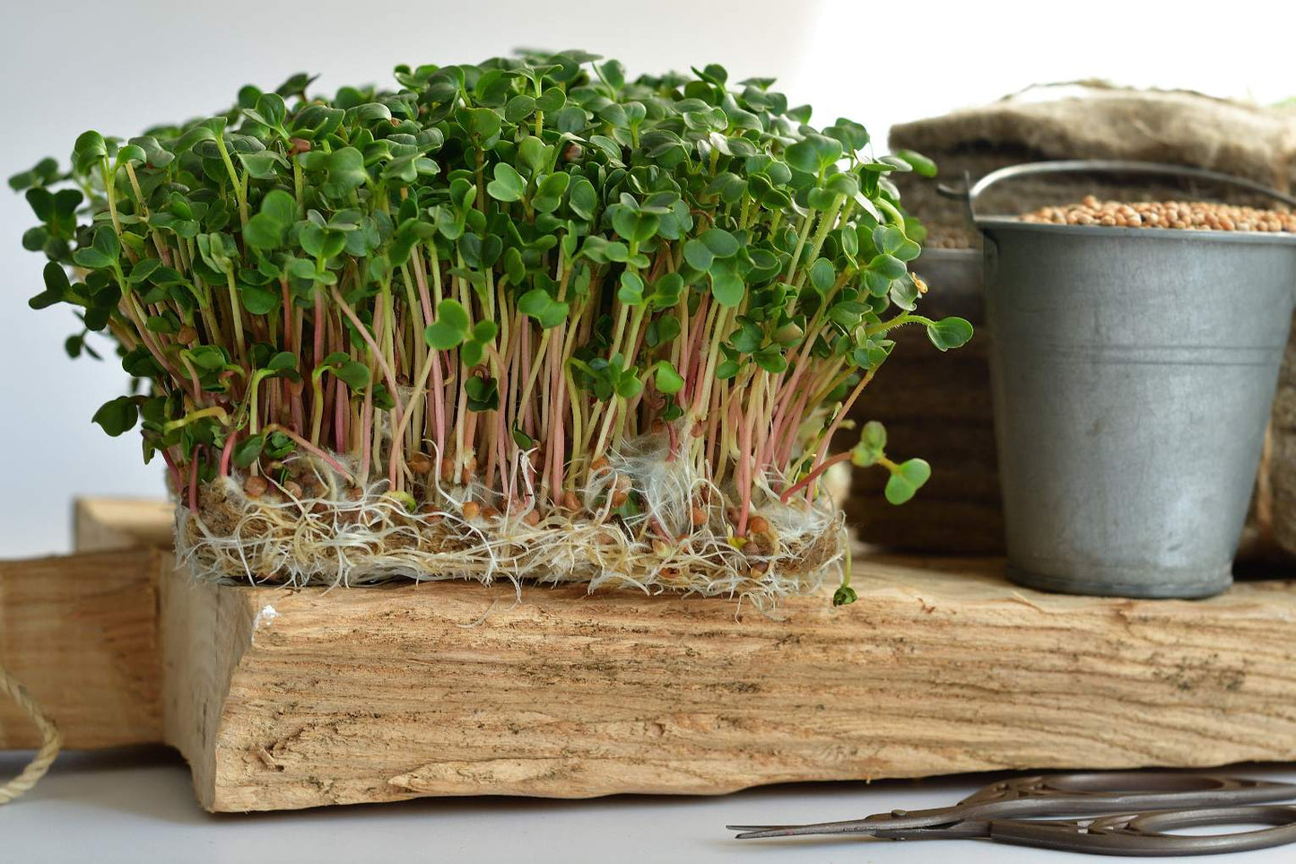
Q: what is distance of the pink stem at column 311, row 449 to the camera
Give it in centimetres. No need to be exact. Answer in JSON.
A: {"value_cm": 31}
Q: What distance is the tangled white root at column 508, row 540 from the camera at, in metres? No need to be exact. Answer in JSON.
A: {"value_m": 0.32}
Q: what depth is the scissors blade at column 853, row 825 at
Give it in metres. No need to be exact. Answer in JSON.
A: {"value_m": 0.32}
